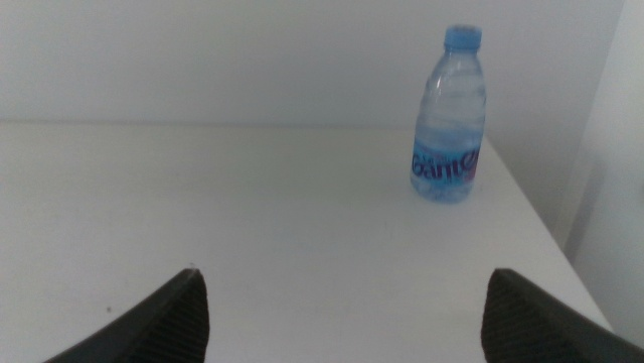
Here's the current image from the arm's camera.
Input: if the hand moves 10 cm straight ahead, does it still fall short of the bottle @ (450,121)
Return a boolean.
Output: True
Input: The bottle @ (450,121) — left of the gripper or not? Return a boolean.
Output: False
